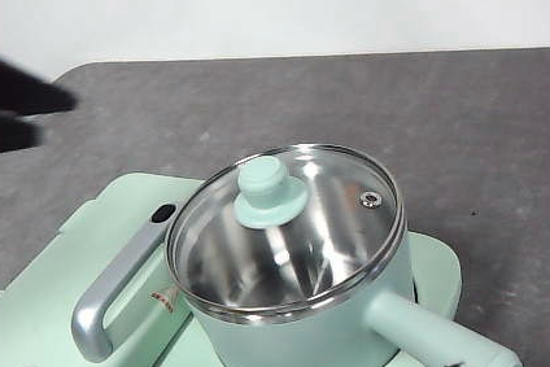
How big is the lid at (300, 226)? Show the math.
Physical size ≈ 15.0 cm
Endpoints: (174, 277), (395, 188)
Size in the image = √((395 - 174)² + (277 - 188)²) = 238 px
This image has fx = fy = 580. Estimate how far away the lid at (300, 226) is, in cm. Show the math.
Distance from the camera = focal length · physical size / size in the image = 580 · 15.0 / 238 = 36.6 cm
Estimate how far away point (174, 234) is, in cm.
40.1
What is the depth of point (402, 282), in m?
0.358
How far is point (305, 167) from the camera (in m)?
0.387
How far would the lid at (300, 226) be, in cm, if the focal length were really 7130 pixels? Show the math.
Distance from the camera = focal length · physical size / size in the image = 7130 · 15.0 / 238 = 449.4 cm
